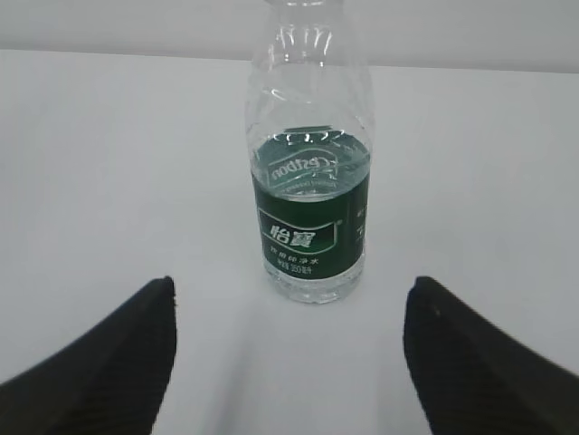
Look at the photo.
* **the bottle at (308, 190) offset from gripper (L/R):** 1cm to the right.
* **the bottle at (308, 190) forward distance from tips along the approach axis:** 7cm.
